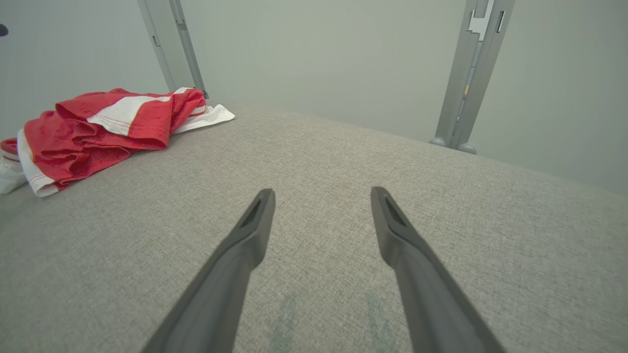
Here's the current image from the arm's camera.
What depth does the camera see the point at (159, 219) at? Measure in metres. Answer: 0.208 metres
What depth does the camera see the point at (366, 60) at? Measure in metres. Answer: 0.591 metres
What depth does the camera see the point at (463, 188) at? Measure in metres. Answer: 0.224 metres
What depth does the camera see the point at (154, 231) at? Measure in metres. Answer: 0.197 metres
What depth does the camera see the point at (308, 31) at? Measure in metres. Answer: 0.647 metres
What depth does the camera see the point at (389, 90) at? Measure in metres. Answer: 0.594 metres
